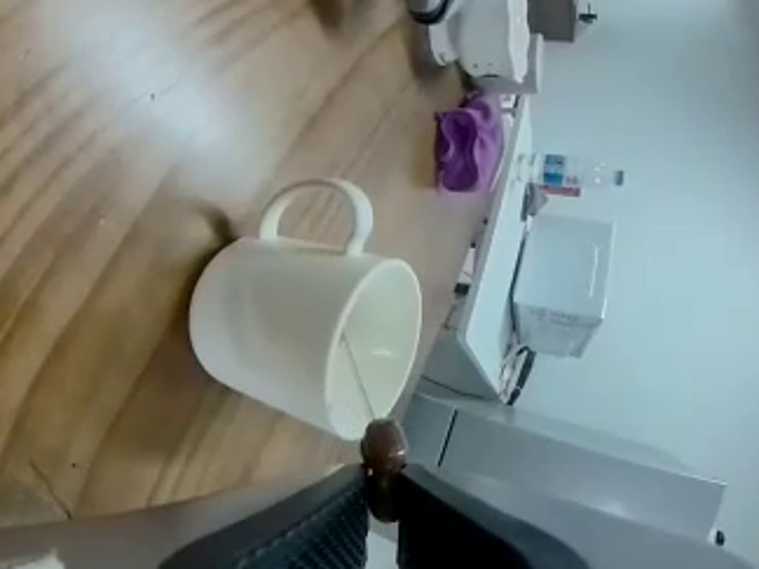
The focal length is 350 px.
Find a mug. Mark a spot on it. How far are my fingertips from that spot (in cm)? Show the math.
Where the fingertips would meet: pixel (367, 471), depth ≈ 10.7 cm
Mug: pixel (305, 328), depth ≈ 12.5 cm
Forward = object depth − fingertip depth = 12.5 − 10.7 = 1.8 cm
Right of the fingertips ≈ -2.3 cm
Down from the fingertips ≈ -4.4 cm
Total distance = √(forward² + right² + down²) = √(1.8² + (-2.3)² + (-4.4)²) = 5.3 cm
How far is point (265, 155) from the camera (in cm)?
18.7
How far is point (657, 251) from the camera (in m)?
1.468
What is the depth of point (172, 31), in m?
0.119
